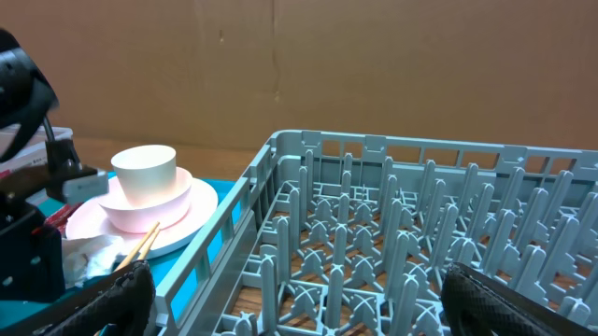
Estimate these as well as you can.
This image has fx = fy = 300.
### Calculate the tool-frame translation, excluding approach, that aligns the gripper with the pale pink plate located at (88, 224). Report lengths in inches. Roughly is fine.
10 left, 6 down

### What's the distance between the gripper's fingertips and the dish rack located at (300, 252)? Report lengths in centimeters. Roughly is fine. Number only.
26

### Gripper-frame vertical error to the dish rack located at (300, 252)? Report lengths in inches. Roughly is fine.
6 down

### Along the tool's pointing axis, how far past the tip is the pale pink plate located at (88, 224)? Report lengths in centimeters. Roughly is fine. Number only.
24

